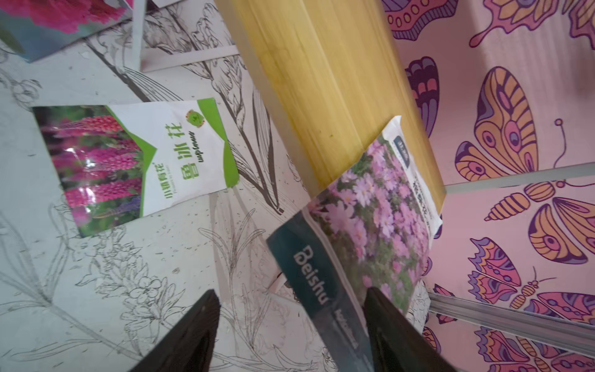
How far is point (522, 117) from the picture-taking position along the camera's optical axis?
33.0 centimetres

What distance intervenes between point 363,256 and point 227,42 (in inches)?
11.89

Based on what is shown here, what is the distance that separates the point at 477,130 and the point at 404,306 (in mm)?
381

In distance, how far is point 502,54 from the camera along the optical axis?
1.022 ft

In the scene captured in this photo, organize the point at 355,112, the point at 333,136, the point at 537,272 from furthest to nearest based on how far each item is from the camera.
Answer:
the point at 537,272 > the point at 355,112 > the point at 333,136

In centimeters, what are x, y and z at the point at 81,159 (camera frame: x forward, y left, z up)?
(17.6, 17.8, 1.9)

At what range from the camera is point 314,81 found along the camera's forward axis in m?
0.135

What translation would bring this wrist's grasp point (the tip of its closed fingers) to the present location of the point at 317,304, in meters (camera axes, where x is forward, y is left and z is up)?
(0.004, -0.011, -0.003)

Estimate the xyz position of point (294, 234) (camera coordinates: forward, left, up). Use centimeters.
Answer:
(9.7, -0.1, -2.2)

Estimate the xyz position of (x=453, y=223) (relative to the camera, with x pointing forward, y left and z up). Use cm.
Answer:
(47.2, -36.5, -8.4)

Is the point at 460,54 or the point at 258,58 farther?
the point at 460,54

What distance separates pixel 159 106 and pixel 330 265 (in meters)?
0.228

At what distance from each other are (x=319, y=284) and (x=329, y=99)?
0.108 metres

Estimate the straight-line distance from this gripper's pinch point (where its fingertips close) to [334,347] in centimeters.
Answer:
3.4

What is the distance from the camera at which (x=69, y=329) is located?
0.162 metres

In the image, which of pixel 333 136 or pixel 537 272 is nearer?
pixel 333 136

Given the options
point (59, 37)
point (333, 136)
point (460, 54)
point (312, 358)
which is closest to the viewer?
point (333, 136)

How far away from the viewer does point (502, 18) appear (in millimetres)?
294

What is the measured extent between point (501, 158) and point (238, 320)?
491 mm

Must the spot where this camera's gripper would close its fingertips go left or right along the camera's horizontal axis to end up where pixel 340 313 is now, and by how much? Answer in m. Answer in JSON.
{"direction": "right", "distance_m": 0.023}

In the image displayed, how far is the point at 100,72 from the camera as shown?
19.5 cm

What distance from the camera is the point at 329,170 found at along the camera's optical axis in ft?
0.432

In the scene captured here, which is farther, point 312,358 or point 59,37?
point 312,358

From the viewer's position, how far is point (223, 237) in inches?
9.68

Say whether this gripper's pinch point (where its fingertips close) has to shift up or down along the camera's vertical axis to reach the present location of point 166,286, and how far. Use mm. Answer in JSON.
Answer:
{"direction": "down", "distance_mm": 44}

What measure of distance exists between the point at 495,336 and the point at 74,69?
2.765 feet

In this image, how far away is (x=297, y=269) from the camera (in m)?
0.097
